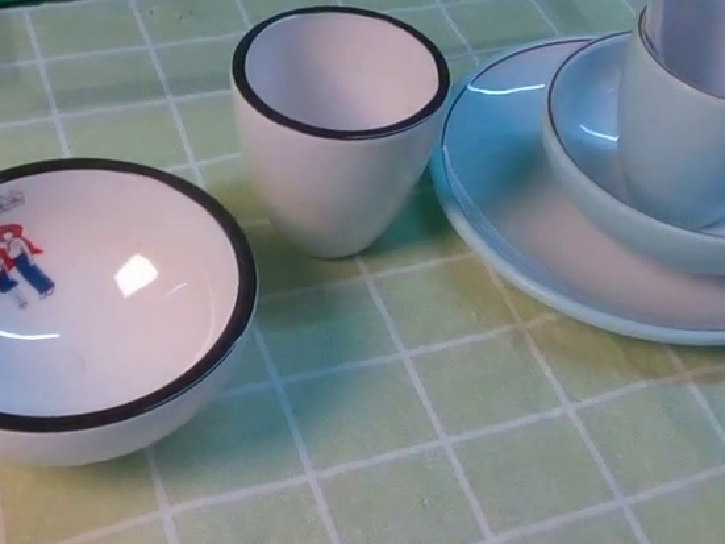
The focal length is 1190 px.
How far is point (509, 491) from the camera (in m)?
0.387
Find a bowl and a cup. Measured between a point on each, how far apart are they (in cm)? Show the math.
Bowl: at (65, 281), depth ≈ 40.9 cm
Cup: at (340, 74), depth ≈ 44.3 cm
Difference in the image plane ≈ 11.9 cm
Depth difference = 44.3 - 40.9 = 3.4 cm
Straight-line distance = √(difference in the image plane² + depth difference²) = √(11.9² + 3.4²) = 12.4 cm
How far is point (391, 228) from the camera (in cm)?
46.8
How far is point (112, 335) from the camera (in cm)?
40.0
